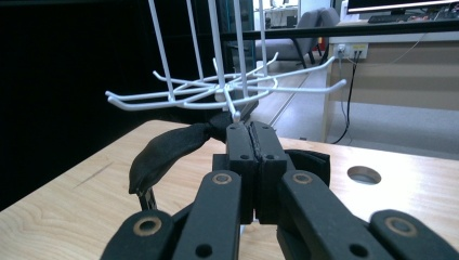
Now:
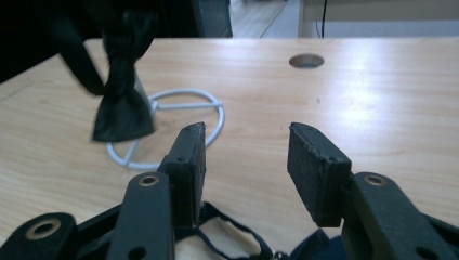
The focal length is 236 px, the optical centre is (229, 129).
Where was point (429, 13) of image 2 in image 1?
[450, 104]
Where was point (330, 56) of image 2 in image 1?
[386, 173]
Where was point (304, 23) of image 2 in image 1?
[329, 101]
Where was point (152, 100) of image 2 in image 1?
hidden
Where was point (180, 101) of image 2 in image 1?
hidden
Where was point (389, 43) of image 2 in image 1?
[439, 165]
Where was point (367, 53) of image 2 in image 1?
[420, 174]
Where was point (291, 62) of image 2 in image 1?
[348, 173]
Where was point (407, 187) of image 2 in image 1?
out of view
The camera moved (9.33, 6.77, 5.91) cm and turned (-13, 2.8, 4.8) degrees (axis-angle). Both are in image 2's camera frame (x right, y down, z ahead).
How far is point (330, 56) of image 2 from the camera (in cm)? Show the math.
Match in image 1: (386, 173)
Lens distortion: small
With the camera's turn undone = (386, 173) rotated by (13, -2.8, -4.8) degrees = (369, 106)
Disparity in y = 106 − 56 = 50 px
Pixels from centre = 106 − 129 = -23 px
Depth = (focal length × move down − pixels from centre × move ahead) ÷ disparity = (236 × 6.77 − (-23) × 5.91) ÷ 50 = (1597.72 − (-135.93)) ÷ 50 = 1733.65 ÷ 50 = 34.7 cm
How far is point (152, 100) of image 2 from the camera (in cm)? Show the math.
Match in image 1: hidden, so can't triangulate
Estimated depth ≈ 31.8 cm
